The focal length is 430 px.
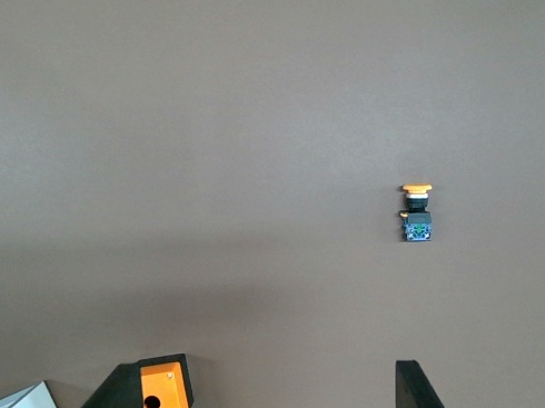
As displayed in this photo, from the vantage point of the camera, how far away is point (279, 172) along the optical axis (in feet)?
1.97

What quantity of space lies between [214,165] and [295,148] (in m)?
0.12

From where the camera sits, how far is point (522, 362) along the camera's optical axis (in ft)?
1.96

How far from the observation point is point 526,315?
592mm

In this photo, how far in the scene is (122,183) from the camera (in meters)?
0.61

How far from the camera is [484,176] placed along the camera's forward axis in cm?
58.5

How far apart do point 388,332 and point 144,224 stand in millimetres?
381

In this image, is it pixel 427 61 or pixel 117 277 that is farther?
pixel 117 277

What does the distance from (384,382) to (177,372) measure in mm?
293

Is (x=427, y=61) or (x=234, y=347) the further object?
(x=234, y=347)

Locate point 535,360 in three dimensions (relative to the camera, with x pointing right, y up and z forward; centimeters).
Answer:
(38.2, -22.8, 59.5)

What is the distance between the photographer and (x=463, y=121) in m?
0.58

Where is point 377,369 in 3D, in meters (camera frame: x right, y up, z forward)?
(0.152, -0.240, 0.609)

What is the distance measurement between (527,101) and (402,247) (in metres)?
0.27

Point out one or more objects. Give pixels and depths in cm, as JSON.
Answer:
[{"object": "orange-yellow-capped button", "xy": [417, 212], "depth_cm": 57.2}]

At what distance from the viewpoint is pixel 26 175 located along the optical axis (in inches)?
24.46

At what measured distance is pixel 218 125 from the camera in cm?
60.2
